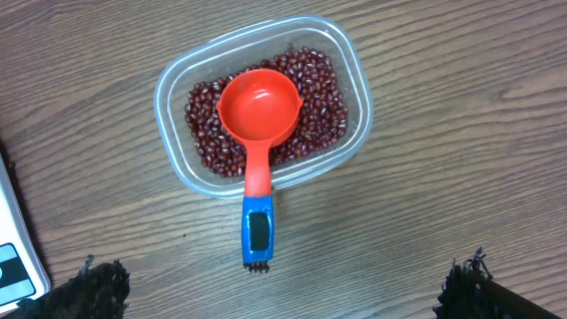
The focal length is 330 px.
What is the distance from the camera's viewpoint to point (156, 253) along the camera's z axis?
1.062 feet

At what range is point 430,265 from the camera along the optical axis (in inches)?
12.28

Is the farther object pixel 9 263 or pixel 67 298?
pixel 9 263

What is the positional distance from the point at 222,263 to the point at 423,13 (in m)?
0.31

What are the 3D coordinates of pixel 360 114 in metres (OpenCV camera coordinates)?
(0.058, -0.034, 0.246)

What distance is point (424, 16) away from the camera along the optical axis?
310mm

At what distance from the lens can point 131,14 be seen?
32.2 cm

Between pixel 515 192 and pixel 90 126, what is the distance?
421 millimetres

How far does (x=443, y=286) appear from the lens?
0.31 metres

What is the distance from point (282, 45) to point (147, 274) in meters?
0.25

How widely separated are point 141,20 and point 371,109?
0.794 feet

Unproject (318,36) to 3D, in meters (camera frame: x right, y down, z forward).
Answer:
(0.027, -0.096, 0.254)

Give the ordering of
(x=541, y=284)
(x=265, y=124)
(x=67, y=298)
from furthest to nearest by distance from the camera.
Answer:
(x=541, y=284) > (x=265, y=124) > (x=67, y=298)

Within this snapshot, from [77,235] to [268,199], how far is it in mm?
223

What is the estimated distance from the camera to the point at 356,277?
0.32 m

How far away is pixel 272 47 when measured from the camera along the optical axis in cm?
26.4

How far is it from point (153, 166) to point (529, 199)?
14.46 inches

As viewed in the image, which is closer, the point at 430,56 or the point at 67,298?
the point at 67,298

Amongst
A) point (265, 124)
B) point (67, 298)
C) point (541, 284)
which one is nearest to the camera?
point (67, 298)

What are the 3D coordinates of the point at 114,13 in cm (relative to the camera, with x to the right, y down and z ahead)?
(-16.7, -14.4, 32.3)

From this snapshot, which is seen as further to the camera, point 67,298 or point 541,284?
point 541,284

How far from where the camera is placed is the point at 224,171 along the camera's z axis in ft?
0.92

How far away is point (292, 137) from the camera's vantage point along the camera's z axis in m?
0.29
